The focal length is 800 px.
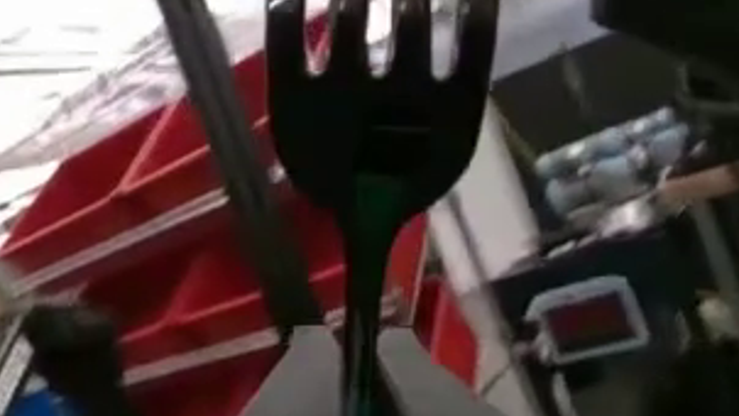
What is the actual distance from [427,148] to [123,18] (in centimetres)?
398.0

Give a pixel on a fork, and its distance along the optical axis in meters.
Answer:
[382, 126], 0.098 meters

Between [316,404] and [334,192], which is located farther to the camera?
[334,192]

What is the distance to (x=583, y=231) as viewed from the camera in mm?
3025

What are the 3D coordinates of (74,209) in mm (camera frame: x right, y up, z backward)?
(-928, -4, -2385)

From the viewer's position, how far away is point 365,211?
10.1 centimetres

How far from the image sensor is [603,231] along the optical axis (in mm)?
2888

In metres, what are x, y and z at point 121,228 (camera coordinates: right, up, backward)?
(-0.688, -0.058, -2.111)

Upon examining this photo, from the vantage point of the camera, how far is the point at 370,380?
0.298ft

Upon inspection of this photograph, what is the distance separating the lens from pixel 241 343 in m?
1.973

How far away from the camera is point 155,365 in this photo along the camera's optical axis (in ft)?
6.962

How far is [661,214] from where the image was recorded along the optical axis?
2.788m

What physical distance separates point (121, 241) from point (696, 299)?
1.950m

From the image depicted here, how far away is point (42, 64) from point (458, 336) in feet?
8.011

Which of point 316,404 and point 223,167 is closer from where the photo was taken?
point 316,404

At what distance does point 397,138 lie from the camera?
0.099m

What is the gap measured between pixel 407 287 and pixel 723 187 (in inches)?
57.83

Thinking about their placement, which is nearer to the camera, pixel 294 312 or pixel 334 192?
pixel 334 192
